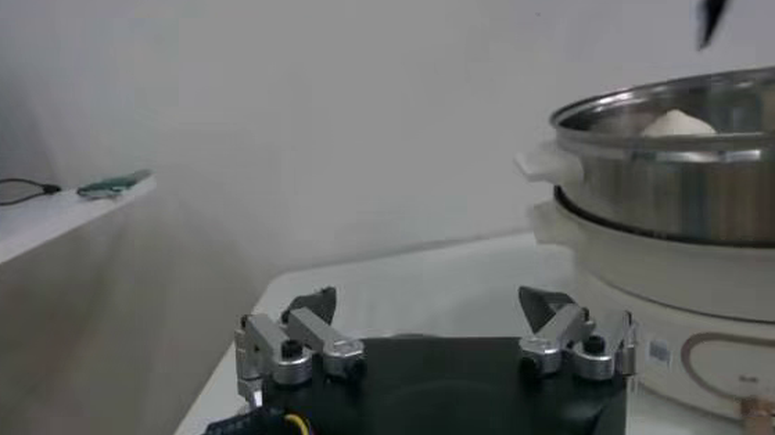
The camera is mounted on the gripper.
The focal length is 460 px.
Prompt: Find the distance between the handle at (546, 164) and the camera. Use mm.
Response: The handle at (546, 164) sits about 371 millimeters away.

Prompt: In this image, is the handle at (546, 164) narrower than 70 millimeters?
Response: Yes

